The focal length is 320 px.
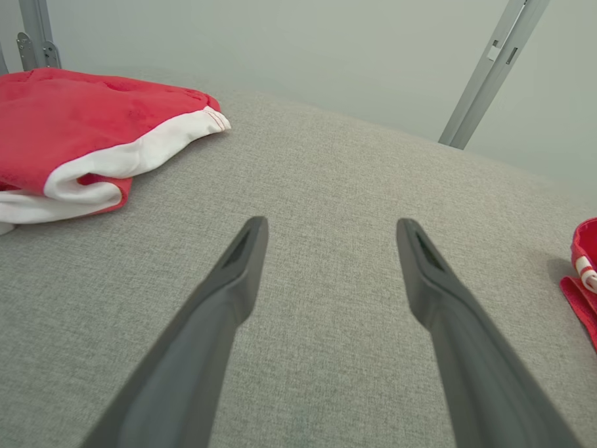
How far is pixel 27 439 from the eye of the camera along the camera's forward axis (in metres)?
0.141

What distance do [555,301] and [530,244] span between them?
0.066m

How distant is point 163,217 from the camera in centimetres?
23.0

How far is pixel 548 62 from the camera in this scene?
2.032ft

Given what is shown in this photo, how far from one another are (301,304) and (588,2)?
2.673 feet

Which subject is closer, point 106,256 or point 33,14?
point 106,256

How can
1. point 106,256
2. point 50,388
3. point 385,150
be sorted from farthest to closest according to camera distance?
point 385,150 > point 106,256 > point 50,388

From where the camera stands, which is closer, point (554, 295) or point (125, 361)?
point (125, 361)

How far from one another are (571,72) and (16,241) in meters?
0.928

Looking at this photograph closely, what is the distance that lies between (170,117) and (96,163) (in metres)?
0.094

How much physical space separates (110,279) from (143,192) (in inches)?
3.03

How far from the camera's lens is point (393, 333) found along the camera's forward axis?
0.200 metres

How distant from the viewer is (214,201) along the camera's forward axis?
249 millimetres

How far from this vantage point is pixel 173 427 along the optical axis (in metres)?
0.058

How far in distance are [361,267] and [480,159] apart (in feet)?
1.094

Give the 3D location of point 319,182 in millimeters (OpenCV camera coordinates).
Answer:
(20, -39, 295)

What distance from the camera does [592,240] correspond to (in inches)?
9.41

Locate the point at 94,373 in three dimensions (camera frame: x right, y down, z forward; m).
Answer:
(-0.099, 0.073, 0.161)

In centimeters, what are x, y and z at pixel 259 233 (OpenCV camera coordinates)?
(-1.1, 0.3, 9.7)

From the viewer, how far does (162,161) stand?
0.258 m

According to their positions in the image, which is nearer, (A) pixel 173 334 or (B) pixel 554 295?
(A) pixel 173 334

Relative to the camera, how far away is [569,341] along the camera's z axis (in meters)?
0.219

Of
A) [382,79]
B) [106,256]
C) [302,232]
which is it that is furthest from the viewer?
[382,79]
